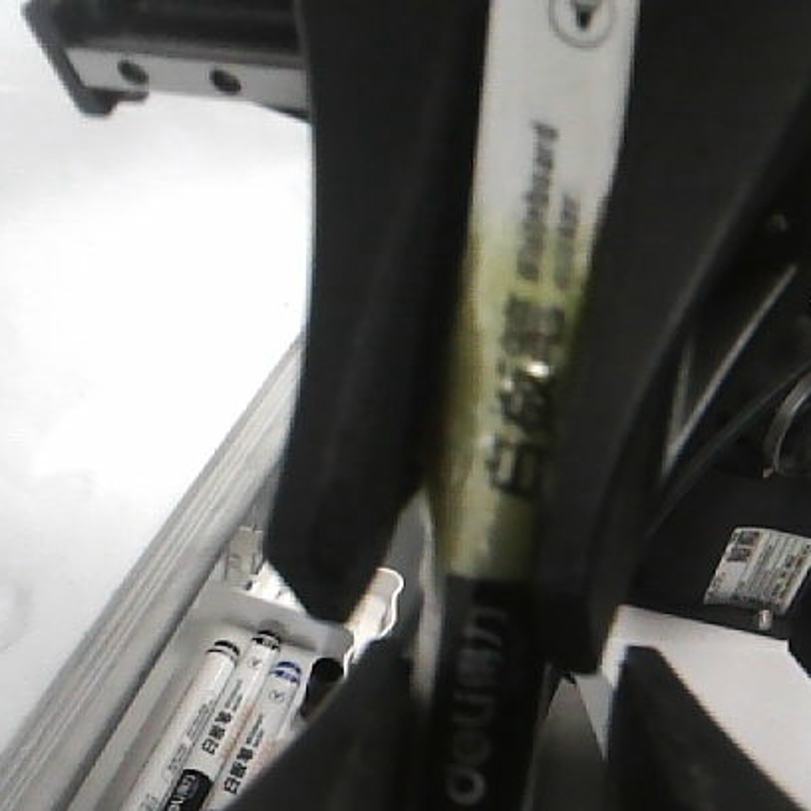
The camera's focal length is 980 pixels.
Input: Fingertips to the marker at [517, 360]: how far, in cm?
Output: 4.7 cm.
